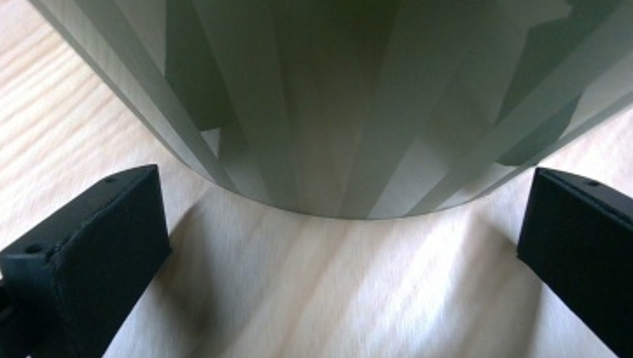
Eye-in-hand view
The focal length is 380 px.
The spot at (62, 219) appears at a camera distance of 6.3 cm.
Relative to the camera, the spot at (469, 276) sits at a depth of 9.3 cm.
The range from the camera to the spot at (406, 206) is 9.1 cm.
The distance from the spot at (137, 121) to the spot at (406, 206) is 8.0 cm.
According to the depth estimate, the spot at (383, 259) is 9.5 cm from the camera.
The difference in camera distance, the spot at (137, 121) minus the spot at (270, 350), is 2.4 cm.
